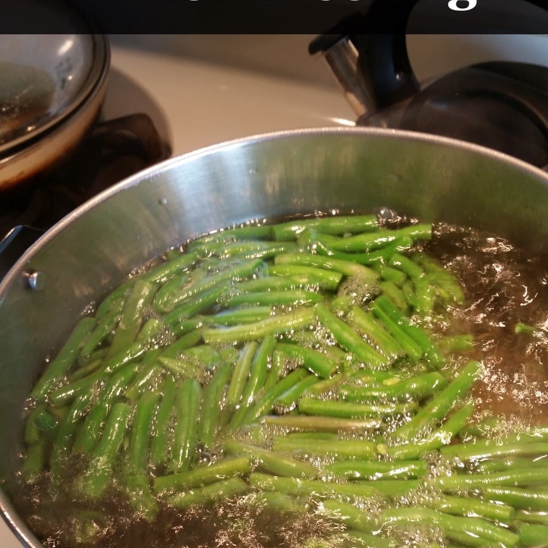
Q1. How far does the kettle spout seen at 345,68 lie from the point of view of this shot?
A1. 54.8 centimeters

